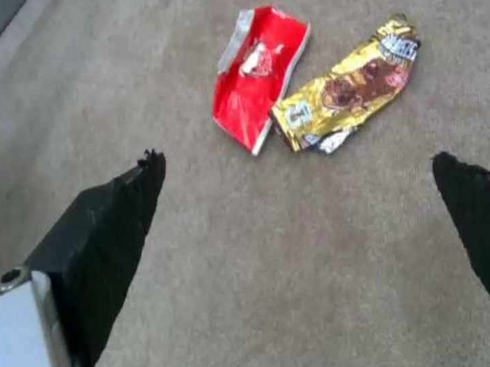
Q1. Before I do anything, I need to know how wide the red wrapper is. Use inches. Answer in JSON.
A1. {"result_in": 3.3}

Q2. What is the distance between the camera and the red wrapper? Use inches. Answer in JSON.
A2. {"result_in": 16.1}

